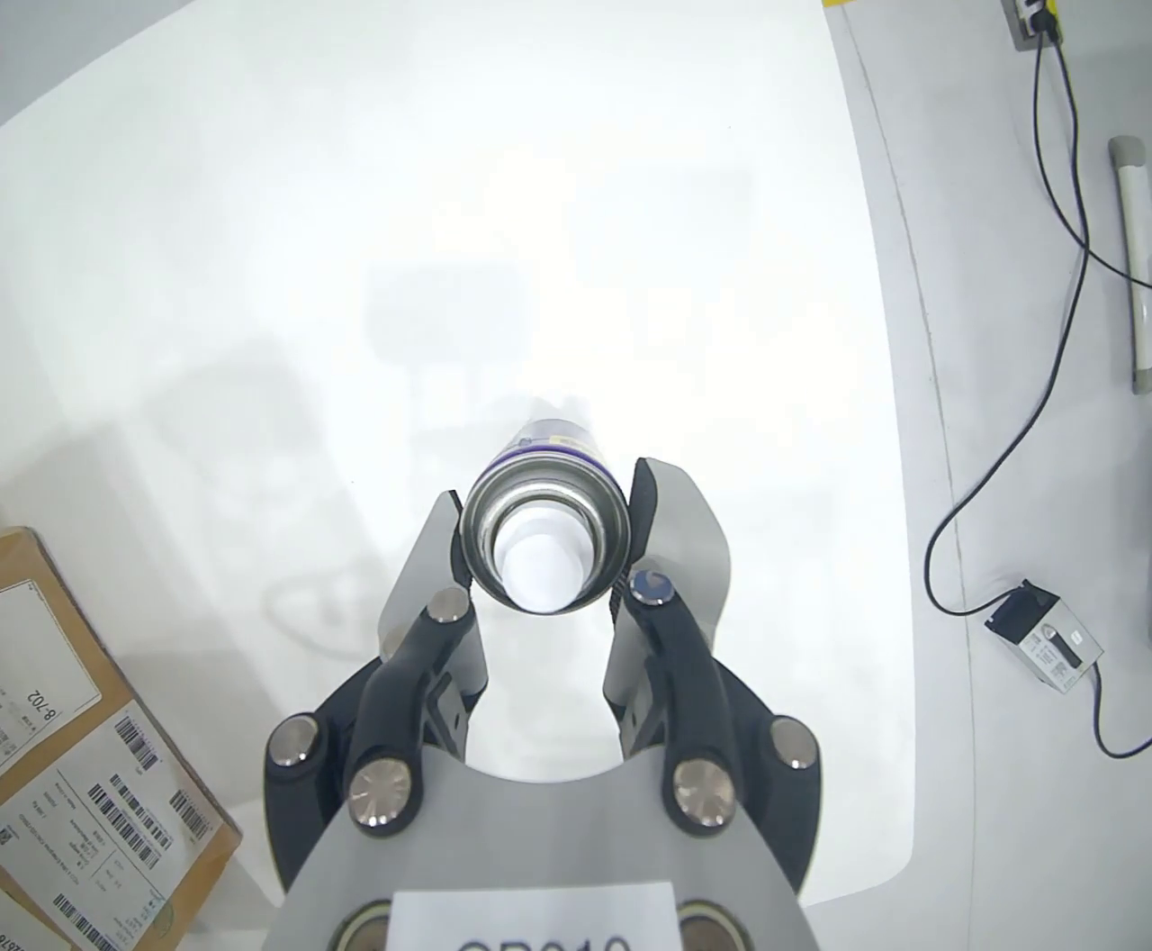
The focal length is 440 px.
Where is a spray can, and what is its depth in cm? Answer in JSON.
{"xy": [545, 536], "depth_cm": 8.1}
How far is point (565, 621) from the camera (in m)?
0.22
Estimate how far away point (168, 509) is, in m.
0.20
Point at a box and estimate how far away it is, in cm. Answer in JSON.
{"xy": [113, 840], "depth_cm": 19.8}
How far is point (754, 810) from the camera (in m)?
0.06
